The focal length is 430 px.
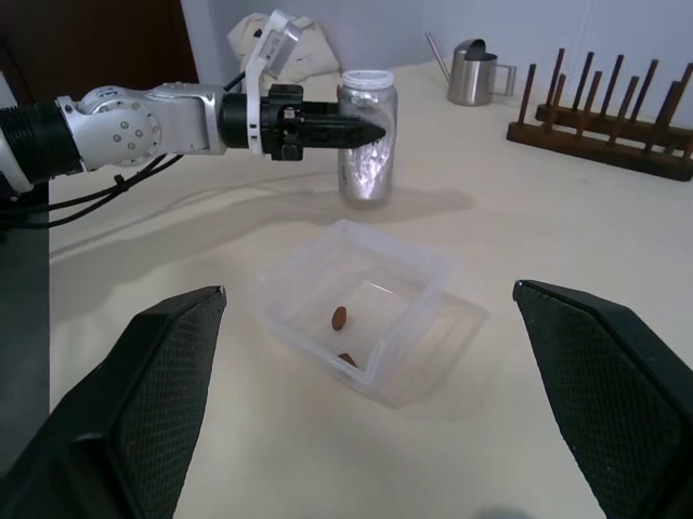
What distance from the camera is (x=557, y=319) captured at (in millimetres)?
85

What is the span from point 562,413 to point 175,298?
0.08 meters

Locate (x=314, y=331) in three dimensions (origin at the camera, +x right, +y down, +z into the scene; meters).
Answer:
(-0.017, 0.054, 0.310)

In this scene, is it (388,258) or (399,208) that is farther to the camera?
(399,208)

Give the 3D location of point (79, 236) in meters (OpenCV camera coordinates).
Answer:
(-0.249, -0.020, 0.416)

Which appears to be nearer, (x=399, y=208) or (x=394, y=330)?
(x=394, y=330)

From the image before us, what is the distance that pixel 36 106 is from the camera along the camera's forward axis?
1.058 feet

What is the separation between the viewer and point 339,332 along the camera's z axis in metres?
0.31

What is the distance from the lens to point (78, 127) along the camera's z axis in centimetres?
32.3

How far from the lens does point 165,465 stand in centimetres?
6.8

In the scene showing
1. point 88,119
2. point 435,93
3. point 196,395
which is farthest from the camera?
point 435,93

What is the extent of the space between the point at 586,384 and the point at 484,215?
376mm

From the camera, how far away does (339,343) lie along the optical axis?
30.1 cm

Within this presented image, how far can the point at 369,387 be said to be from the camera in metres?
0.27

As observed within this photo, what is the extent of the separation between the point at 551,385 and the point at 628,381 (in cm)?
2.3

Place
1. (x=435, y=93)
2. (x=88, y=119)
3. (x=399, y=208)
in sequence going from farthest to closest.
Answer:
(x=435, y=93), (x=399, y=208), (x=88, y=119)

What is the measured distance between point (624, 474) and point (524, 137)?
0.57 meters

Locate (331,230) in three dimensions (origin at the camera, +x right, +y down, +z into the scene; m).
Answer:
(-0.005, -0.020, 0.341)

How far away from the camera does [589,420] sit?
7.4cm

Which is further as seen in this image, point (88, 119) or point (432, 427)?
point (88, 119)

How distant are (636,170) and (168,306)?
577 millimetres

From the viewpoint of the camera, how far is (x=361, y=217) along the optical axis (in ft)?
1.43

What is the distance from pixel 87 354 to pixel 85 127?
0.17 metres
